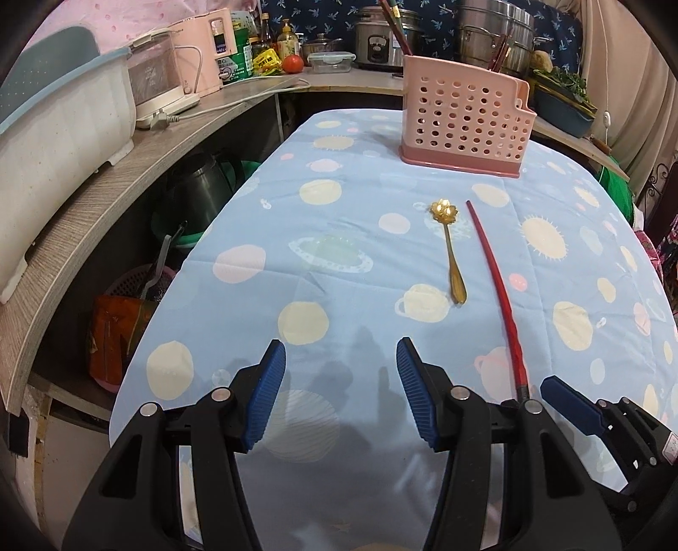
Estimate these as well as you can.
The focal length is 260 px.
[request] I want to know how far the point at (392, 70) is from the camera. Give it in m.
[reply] 0.673
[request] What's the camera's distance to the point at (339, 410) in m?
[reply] 0.140
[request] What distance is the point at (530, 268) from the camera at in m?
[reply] 0.199
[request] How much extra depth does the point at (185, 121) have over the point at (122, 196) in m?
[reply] 0.139
